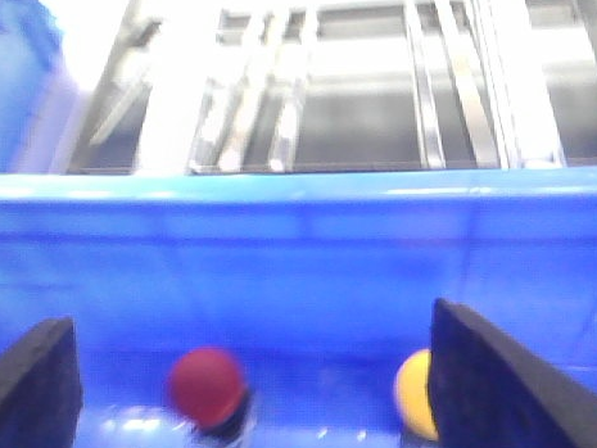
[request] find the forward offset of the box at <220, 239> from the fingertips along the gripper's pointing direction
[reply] 16.8 cm
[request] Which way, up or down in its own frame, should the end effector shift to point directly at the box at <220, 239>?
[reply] down
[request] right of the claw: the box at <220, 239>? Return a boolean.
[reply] false
